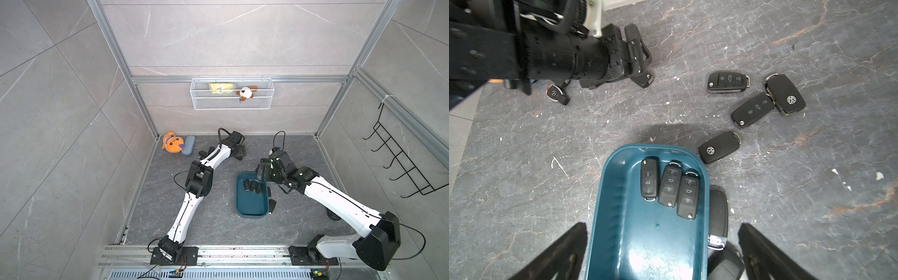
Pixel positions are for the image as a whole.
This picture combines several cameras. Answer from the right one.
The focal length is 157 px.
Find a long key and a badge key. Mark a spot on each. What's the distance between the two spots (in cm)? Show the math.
Long key: pixel (717, 213), depth ≈ 24.0 cm
Badge key: pixel (719, 146), depth ≈ 26.0 cm
Difference in the image plane ≈ 9.5 cm
Depth difference = 26.0 - 24.0 = 2.0 cm
Distance = √(difference in the image plane² + depth difference²) = √(9.5² + 2.0²) = 9.7 cm
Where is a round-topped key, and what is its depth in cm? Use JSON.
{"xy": [556, 94], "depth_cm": 38.1}
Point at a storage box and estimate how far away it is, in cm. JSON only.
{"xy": [643, 242], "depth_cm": 27.2}
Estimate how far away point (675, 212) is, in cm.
26.8
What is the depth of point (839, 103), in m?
0.24
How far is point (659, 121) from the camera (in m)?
0.31
